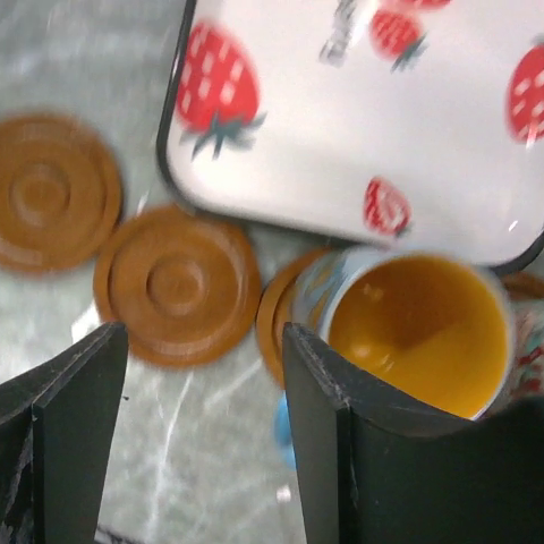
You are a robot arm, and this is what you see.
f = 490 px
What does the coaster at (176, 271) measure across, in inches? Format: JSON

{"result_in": 4.3}

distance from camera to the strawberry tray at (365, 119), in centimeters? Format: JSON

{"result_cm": 33.4}

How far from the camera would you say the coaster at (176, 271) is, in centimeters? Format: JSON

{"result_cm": 32.7}

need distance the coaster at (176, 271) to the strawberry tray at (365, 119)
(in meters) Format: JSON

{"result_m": 0.165}

